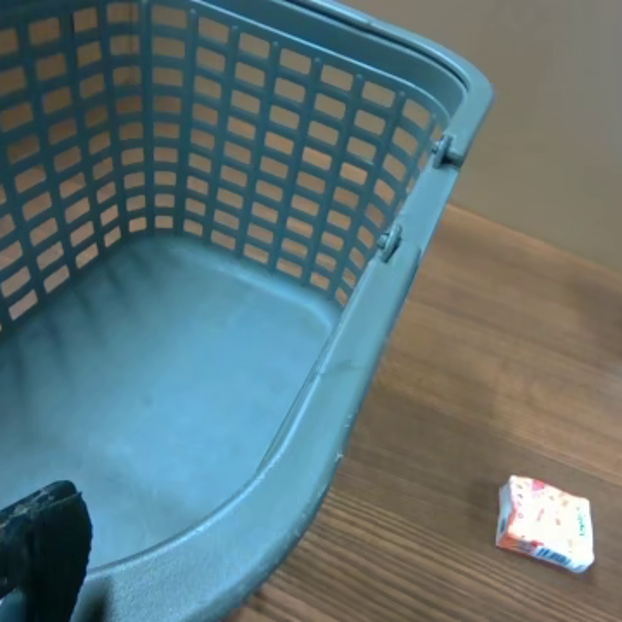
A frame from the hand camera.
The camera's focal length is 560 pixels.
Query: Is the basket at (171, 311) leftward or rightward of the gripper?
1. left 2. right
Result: 1.
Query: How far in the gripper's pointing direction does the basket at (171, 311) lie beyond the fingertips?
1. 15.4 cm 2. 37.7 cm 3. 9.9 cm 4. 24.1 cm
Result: 2.
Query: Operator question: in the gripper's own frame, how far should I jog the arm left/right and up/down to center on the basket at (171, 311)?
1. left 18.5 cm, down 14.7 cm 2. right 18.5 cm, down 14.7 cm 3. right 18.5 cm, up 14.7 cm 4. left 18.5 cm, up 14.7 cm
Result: 1.
